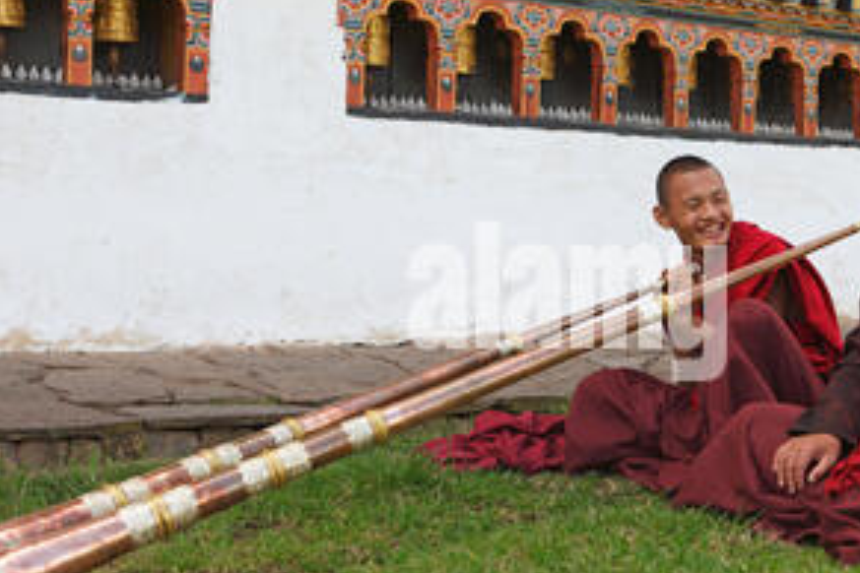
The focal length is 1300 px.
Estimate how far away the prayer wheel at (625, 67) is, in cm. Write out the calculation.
Edge pixels: (627, 44), (622, 85)
True span: about 27.5 cm
Span in the image = sqrt((627 - 622)^2 + (85 - 44)^2) = 41 px
Distance = focal length * true span / span in the image = 1300 * 27.5 / 41 = 872.0 cm
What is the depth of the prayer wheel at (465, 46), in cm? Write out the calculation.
Edge pixels: (466, 25), (466, 75)
True span: about 30.2 cm
Span in the image = 75 - 25 = 50 px
Distance = focal length * true span / span in the image = 1300 * 30.2 / 50 = 785.2 cm
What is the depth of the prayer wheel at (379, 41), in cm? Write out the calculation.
Edge pixels: (378, 14), (377, 67)
True span: about 30.6 cm
Span in the image = sqrt((378 - 377)^2 + (67 - 14)^2) = 53 px
Distance = focal length * true span / span in the image = 1300 * 30.6 / 53 = 750.6 cm
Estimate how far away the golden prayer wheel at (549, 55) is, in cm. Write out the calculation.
Edge pixels: (548, 36), (547, 81)
True span: about 28.5 cm
Span in the image = sqrt((548 - 547)^2 + (81 - 36)^2) = 45 px
Distance = focal length * true span / span in the image = 1300 * 28.5 / 45 = 823.3 cm
